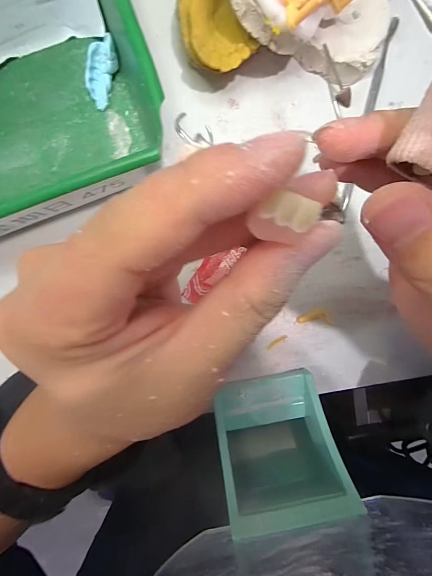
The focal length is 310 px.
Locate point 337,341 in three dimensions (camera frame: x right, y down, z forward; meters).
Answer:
(0.095, 0.042, 0.240)

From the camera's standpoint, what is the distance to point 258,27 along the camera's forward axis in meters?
0.182

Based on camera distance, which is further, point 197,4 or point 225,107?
point 225,107

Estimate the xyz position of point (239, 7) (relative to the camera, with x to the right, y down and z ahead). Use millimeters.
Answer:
(14, -161, 175)

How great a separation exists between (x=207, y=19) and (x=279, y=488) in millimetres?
368

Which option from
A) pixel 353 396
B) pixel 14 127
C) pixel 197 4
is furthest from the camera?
pixel 353 396

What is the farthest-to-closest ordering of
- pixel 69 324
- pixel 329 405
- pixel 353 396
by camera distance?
pixel 329 405 → pixel 353 396 → pixel 69 324

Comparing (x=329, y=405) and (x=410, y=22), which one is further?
(x=329, y=405)

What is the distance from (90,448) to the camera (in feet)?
0.416

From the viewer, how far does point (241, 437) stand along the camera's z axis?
300 mm

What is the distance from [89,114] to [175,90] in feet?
0.209

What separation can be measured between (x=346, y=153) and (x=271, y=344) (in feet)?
0.532

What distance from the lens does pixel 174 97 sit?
223 mm

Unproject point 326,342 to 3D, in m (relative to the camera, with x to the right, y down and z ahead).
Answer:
(0.086, 0.042, 0.239)

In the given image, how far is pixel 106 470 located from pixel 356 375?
250mm

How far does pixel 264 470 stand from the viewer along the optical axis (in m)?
0.287

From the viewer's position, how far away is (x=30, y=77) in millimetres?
215

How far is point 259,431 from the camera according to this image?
30.2cm

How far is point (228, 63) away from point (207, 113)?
0.116 ft

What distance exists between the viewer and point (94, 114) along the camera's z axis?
217 mm

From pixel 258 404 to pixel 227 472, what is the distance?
51mm

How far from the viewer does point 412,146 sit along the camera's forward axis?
88 mm
